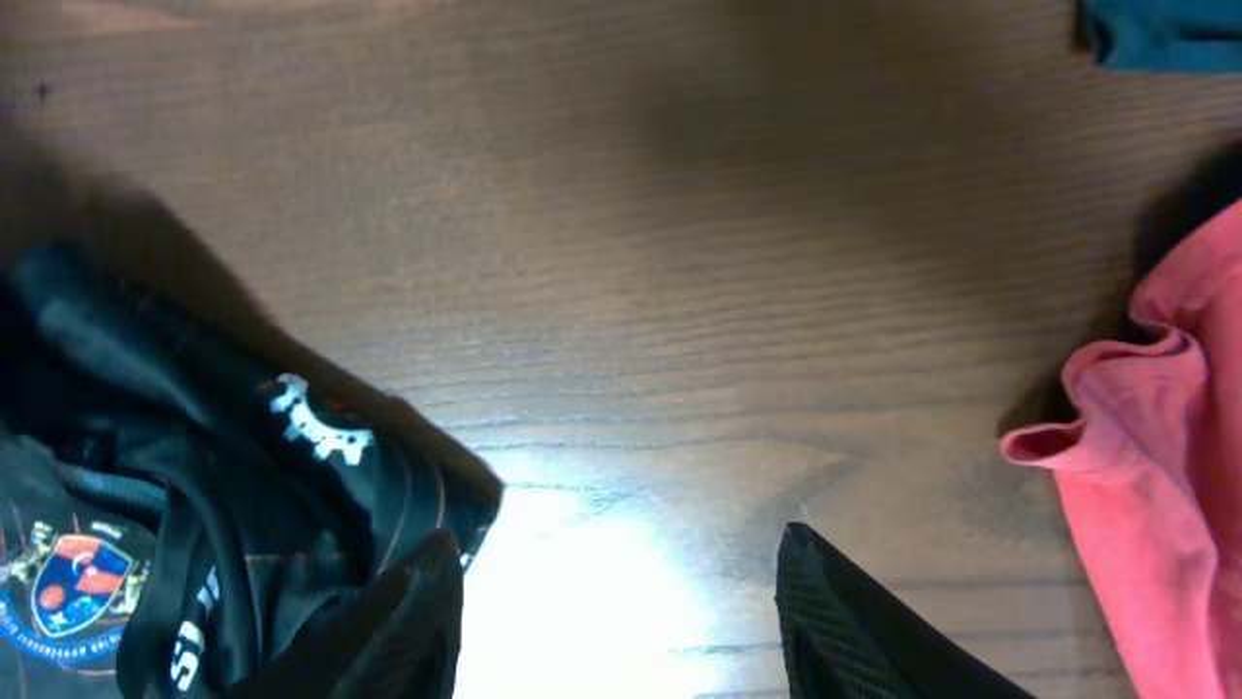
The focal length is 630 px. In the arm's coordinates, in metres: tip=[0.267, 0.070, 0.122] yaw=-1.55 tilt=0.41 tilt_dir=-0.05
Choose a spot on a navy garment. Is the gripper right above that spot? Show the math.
Navy garment: at (1153, 35)
Where the gripper would land: (606, 436)
Gap right in the image ≈ 0.185 m
Gap up in the image ≈ 0.139 m
Image right, in the arm's axes = (cos(yaw), sin(yaw)) = (cos(-1.55), sin(-1.55)) = (0.021, -1.000)
Image up, in the arm's axes = (-sin(yaw), cos(yaw)) = (1.000, 0.021)
Move = gap right × image right + gap up × image up = 0.185 × (0.021, -1.000) + 0.139 × (1.000, 0.021) = (0.143, -0.182) m
Target = tip + move = (0.267, 0.070) + (0.143, -0.182) = (0.410, -0.112) m
Length of the move = √(0.143² + (-0.182)²) = 0.231 m
Lined up (within 0.02 m)? 0.231 ≥ 0.02, so no
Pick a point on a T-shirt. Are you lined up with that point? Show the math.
T-shirt: at (1145, 463)
Where the gripper would land: (606, 436)
Gap right in the image ≈ 0.180 m
Gap up in the image ≈ -0.006 m
Image right, in the arm's axes = (cos(yaw), sin(yaw)) = (cos(-1.55), sin(-1.55)) = (0.021, -1.000)
Image up, in the arm's axes = (-sin(yaw), cos(yaw)) = (1.000, 0.021)
Move = gap right × image right + gap up × image up = 0.180 × (0.021, -1.000) + (-0.006) × (1.000, 0.021) = (-0.002, -0.180) m
Target = tip + move = (0.267, 0.070) + (-0.002, -0.180) = (0.265, -0.110) m
Length of the move = √((-0.002)² + (-0.180)²) = 0.180 m
Lined up (within 0.02 m)? 0.180 ≥ 0.02, so no
